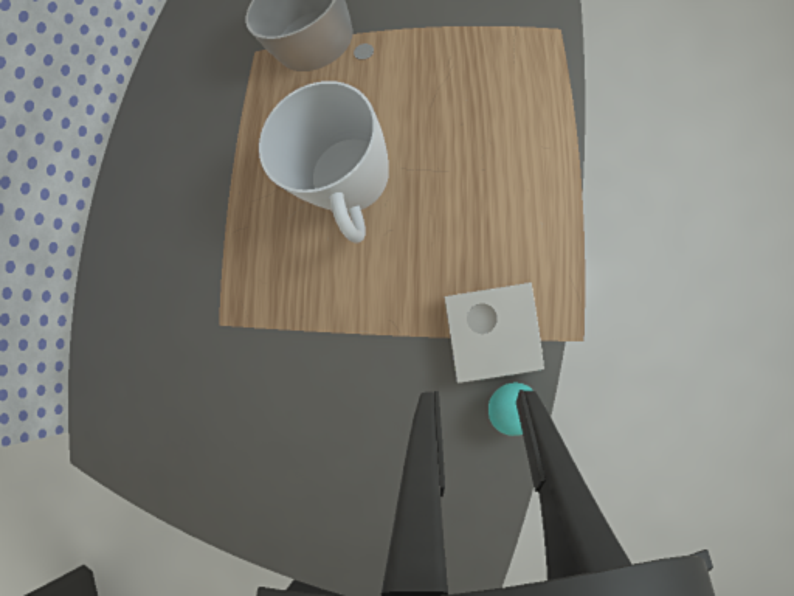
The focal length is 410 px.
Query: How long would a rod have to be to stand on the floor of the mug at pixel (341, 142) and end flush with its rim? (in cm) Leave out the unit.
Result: 9
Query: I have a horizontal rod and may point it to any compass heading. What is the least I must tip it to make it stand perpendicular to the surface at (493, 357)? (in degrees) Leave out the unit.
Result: 90
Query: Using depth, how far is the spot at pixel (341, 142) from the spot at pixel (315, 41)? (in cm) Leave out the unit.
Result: 11
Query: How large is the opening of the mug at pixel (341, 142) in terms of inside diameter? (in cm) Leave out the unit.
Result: 9
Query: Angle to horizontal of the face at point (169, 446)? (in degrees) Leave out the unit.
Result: 0
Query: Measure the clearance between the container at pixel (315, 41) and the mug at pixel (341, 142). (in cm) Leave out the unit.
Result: 8
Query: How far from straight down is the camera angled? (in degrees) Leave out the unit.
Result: 11
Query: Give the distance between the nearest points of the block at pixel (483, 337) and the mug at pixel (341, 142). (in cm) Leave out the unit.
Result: 8
